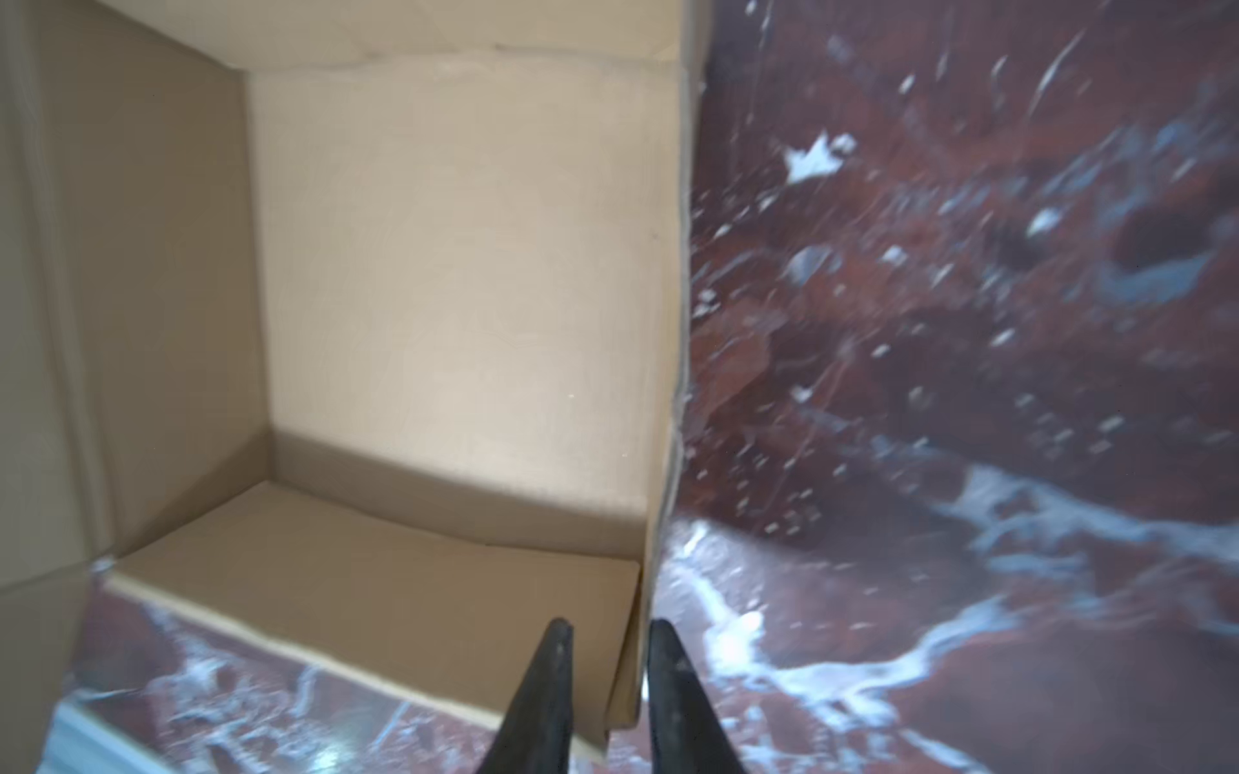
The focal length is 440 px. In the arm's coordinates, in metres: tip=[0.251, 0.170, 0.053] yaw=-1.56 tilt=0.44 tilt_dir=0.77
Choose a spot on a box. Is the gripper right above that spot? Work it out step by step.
Box: pixel (346, 216)
Going straight down, the gripper lands at: (641, 542)
Gap right in the picture ~ -0.096 m
Gap up in the picture ~ 0.095 m
Picture right, in the arm's axes = (cos(yaw), sin(yaw)) = (cos(-1.56), sin(-1.56)) = (0.011, -1.000)
Picture up, in the arm's axes = (-sin(yaw), cos(yaw)) = (1.000, 0.011)
Move = gap right * picture right + gap up * picture up = -0.096 * (0.011, -1.000) + 0.095 * (1.000, 0.011) = (0.094, 0.097) m
Target = tip + move = (0.251, 0.170) + (0.094, 0.097) = (0.345, 0.267) m
Distance to move = sqrt(0.094**2 + 0.097**2) = 0.135 m
Lined up (within 0.02 m)? 0.135 >= 0.02, so no
